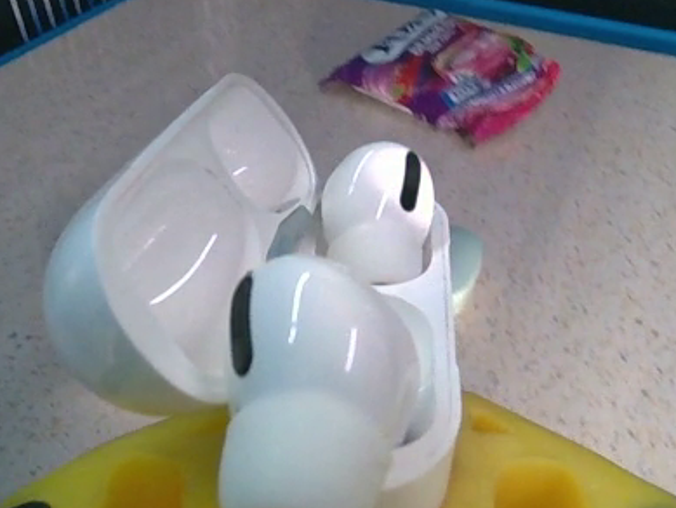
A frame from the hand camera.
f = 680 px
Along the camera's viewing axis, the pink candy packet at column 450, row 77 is 50 cm out.
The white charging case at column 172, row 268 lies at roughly 6 cm from the camera.
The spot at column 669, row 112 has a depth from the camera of 52 cm.
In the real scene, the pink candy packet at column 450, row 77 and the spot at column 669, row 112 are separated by 18 cm, point to point.
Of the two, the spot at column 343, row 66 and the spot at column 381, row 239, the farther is the spot at column 343, row 66.
